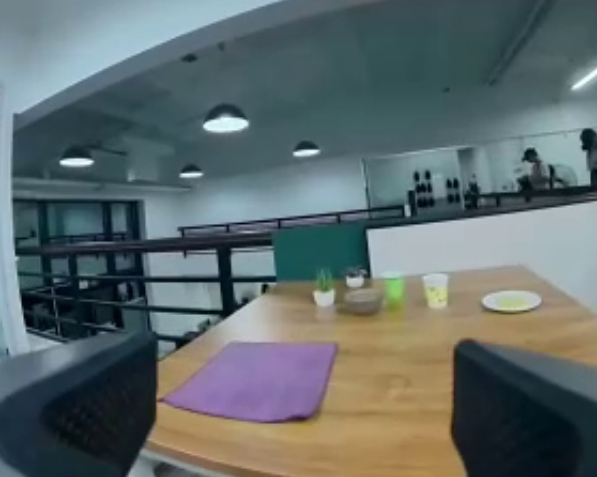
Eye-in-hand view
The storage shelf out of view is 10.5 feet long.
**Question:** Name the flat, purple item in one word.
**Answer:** Cloth

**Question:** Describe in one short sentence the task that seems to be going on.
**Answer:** A purple cloth seems to be being folded or laid out on a table.

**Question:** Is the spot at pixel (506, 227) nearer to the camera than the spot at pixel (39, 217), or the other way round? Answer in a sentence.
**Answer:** The spot at pixel (506, 227) sits closer.

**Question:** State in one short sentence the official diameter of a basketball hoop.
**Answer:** A basketball hoop is 18 inches in diameter.

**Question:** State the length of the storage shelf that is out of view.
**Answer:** 10.5 feet

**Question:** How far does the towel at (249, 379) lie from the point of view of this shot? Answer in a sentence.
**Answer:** It's 0.63 metres away.

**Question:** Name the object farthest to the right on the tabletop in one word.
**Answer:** Plate

